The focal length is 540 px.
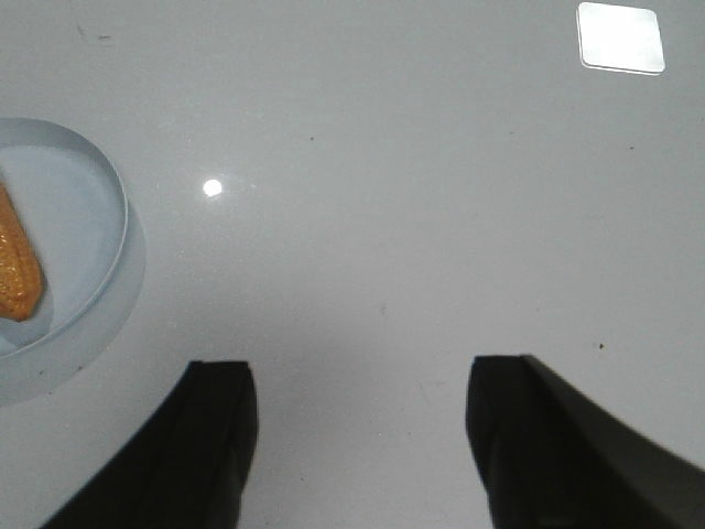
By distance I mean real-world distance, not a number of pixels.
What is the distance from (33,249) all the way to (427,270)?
276mm

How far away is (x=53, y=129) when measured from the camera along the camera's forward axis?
40.8cm

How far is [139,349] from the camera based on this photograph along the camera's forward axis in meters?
0.36

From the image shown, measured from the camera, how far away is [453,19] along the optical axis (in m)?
0.49

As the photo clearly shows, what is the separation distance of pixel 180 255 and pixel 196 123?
0.11m

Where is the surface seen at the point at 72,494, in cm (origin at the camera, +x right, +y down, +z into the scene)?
(-16.1, 14.1, 31.9)

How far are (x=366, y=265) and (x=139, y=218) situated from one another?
0.17 m

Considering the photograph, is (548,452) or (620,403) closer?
(548,452)

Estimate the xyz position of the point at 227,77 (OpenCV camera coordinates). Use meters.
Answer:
(-0.100, -0.144, 0.451)

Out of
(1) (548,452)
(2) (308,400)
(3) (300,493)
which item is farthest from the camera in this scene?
(2) (308,400)

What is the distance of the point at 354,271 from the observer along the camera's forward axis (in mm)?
386

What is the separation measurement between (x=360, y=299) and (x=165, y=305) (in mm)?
133

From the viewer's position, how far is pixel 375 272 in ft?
1.27

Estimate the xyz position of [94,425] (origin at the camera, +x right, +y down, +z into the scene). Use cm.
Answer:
(-15.6, 10.7, 33.5)

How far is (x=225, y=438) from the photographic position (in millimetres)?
87

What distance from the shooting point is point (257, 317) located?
0.37m

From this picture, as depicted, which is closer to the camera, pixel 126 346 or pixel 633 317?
pixel 126 346

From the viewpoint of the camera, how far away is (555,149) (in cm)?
44.0

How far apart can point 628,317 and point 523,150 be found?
0.491 feet

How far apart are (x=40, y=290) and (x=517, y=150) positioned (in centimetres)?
36.2

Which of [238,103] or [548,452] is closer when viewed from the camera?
[548,452]

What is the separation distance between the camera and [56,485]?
32.1 centimetres

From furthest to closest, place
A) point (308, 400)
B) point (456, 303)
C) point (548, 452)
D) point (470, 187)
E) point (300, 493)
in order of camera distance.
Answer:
point (470, 187)
point (456, 303)
point (308, 400)
point (300, 493)
point (548, 452)
